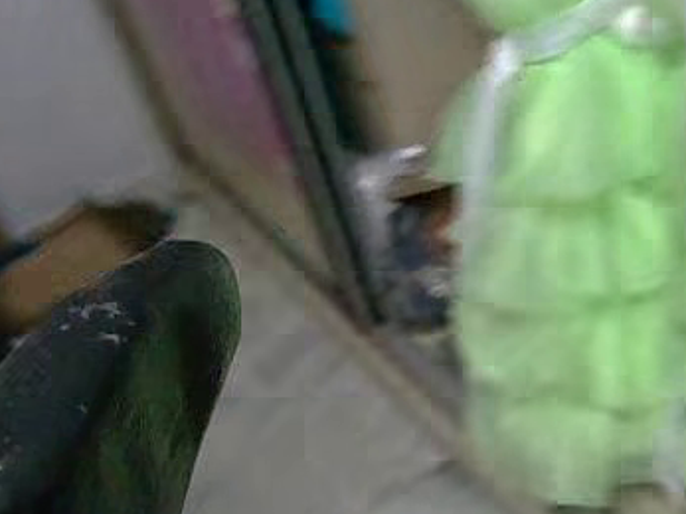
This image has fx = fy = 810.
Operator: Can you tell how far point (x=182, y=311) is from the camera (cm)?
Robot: around 8 cm
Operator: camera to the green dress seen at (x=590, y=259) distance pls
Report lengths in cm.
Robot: around 68 cm
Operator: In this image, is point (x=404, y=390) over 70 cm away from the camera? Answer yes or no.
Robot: yes
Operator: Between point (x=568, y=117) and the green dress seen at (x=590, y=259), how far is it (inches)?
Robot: around 5 in
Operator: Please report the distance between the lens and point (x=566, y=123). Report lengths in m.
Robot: around 0.66 m
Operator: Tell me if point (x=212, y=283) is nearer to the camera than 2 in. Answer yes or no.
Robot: no
